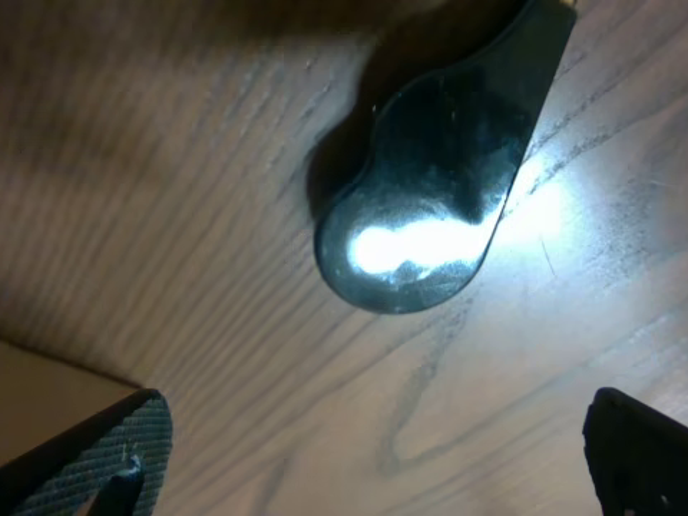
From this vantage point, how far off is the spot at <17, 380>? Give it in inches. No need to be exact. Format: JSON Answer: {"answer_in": 6}
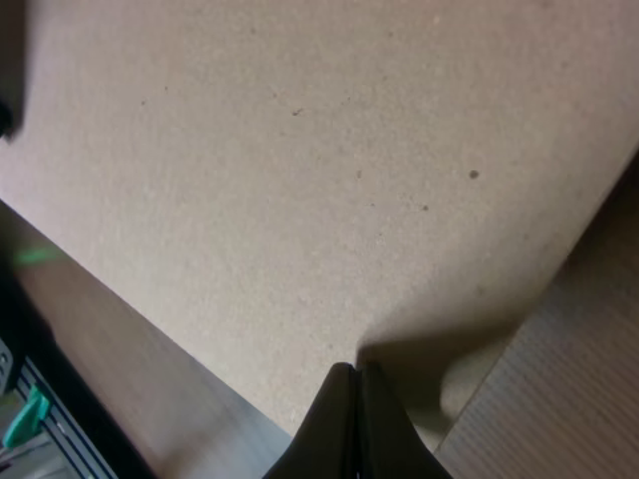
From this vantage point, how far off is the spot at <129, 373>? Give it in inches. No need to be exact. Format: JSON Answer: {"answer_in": 13}
